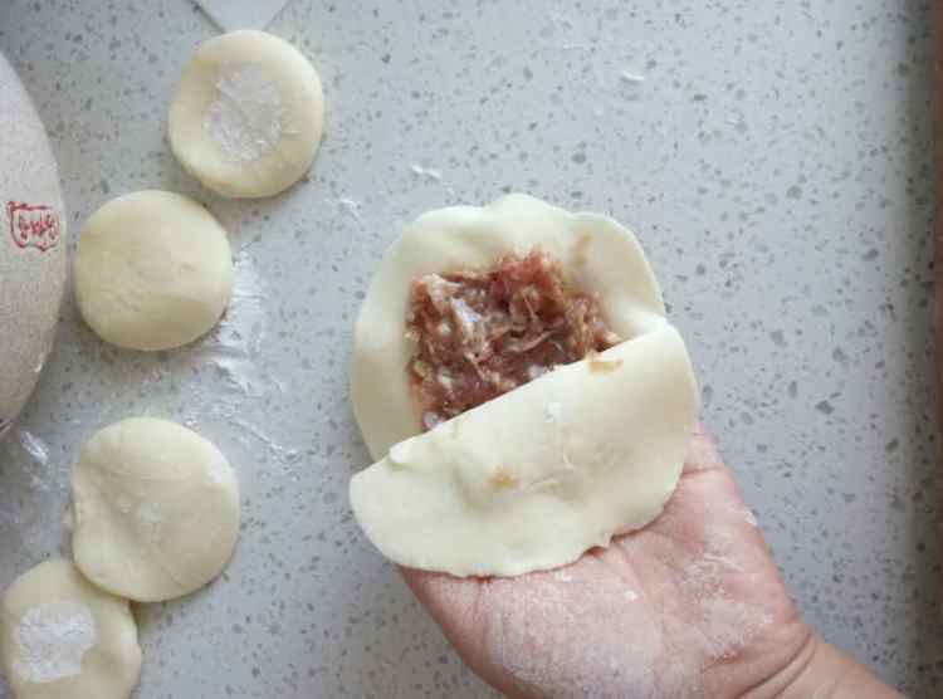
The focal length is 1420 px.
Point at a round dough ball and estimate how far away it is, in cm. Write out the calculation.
Position in the image: (152, 509)
Opposite edges: (140, 418), (165, 599)
Size in pixels = √((165 - 140)² + (599 - 418)²) = 183 px
True size ≈ 5.6 cm
Depth = focal length · true size / size in pixels = 1420 · 5.6 / 183 = 43.5 cm
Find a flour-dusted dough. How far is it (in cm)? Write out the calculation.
Position in the image: (536, 429)
Opposite edges: (449, 572), (604, 218)
Size in pixels = √((604 - 449)² + (572 - 218)²) = 386 px
True size ≈ 10.7 cm
Depth = focal length · true size / size in pixels = 1420 · 10.7 / 386 = 39.4 cm
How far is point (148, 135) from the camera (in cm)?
45.5
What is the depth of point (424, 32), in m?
0.45
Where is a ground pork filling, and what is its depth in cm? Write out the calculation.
Position in the image: (497, 331)
Opposite edges: (409, 366), (592, 296)
Size in pixels = √((592 - 409)² + (366 - 296)²) = 196 px
True size ≈ 5.6 cm
Depth = focal length · true size / size in pixels = 1420 · 5.6 / 196 = 40.6 cm
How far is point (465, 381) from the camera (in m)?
0.41
